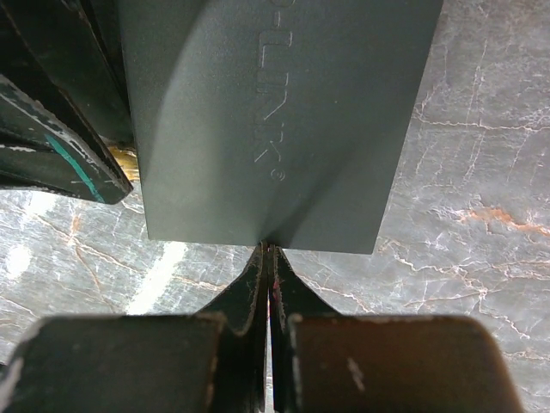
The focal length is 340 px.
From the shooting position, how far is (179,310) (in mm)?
206

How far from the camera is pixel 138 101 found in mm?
116

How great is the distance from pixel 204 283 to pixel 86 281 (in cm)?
7.0

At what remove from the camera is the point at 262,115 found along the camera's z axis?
11.8cm

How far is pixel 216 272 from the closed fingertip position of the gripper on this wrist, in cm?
5.3

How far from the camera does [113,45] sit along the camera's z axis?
0.130m

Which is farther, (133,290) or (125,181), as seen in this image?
(133,290)

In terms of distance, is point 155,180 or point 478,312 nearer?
point 155,180

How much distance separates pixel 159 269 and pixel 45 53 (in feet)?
0.388

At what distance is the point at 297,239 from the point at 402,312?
0.104m

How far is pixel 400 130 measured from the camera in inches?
4.68

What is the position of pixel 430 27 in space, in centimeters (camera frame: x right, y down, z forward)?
(4.8, -5.5, 10.2)

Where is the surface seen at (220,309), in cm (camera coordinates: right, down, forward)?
(-1.3, 2.5, 8.2)

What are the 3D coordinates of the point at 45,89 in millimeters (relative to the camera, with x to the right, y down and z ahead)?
(-54, -28, 79)

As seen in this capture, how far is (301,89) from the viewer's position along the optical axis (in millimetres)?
113

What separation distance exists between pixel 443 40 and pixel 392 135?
0.149 ft

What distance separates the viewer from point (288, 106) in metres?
0.116

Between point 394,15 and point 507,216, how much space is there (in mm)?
123

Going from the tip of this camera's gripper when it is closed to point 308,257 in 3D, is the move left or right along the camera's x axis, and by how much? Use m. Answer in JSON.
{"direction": "right", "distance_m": 0.021}

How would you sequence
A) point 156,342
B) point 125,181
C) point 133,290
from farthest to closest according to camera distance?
point 133,290, point 125,181, point 156,342

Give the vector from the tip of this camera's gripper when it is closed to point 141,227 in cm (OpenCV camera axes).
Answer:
(-6.7, -1.0, 2.6)

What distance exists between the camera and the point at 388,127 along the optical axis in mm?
119

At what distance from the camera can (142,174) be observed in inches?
5.12

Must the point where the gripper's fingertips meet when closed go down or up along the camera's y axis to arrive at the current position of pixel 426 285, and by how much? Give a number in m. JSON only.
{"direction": "down", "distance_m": 0.024}

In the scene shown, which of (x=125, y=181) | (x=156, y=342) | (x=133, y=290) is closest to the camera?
(x=156, y=342)

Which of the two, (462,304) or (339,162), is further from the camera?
(462,304)

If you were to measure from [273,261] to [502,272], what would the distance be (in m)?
0.144
